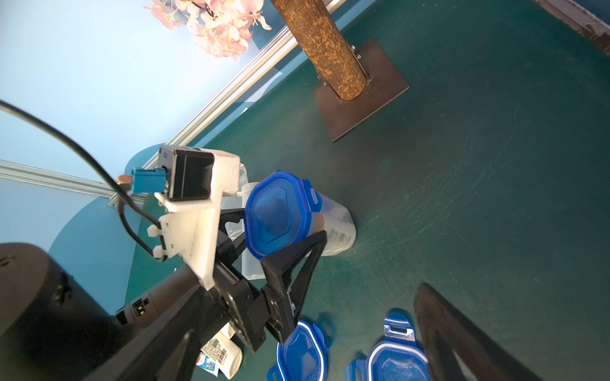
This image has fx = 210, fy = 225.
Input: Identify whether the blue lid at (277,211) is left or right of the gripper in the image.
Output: left
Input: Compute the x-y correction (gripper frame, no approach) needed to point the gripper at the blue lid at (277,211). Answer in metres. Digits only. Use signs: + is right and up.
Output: -0.031, -0.041
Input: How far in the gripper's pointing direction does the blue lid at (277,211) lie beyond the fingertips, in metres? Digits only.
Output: 0.123
